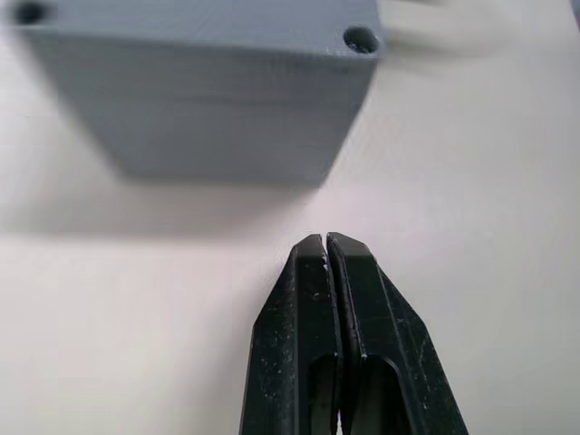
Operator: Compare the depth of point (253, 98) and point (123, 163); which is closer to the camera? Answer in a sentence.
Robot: Point (253, 98) is the nearer one.
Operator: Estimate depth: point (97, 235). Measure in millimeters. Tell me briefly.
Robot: Roughly 115mm from the viewpoint.
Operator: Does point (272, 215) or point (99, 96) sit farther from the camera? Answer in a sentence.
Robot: I think point (272, 215).
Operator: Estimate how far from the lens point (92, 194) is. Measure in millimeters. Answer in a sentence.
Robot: The depth is 119mm.
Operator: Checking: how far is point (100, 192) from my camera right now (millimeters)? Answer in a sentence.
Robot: I'd say 120mm.
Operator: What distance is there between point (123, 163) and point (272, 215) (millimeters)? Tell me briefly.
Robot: ~50mm
